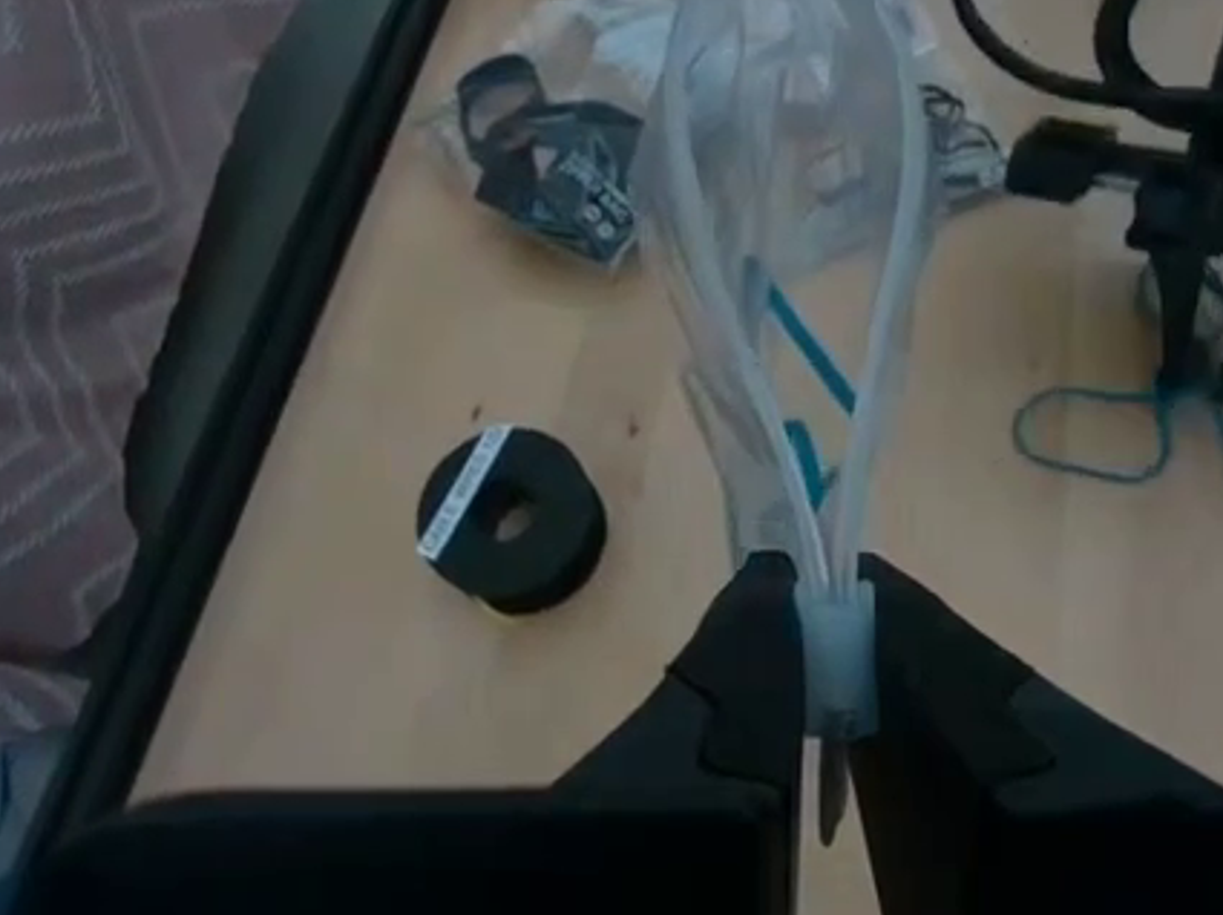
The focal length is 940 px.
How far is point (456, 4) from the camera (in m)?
0.52
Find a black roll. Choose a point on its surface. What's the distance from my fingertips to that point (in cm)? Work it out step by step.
Where the fingertips would meet: pixel (829, 591), depth ~ 11.0 cm
Black roll: pixel (516, 568), depth ~ 34.7 cm
Forward = object depth - fingertip depth = 34.7 - 11.0 = 23.7 cm
Right of the fingertips ~ -9.4 cm
Down from the fingertips ~ 3.3 cm
Distance = sqrt(forward**2 + right**2 + down**2) = sqrt(23.7**2 + (-9.4)**2 + 3.3**2) = 25.7 cm
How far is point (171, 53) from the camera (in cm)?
113.7
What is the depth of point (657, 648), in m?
0.36
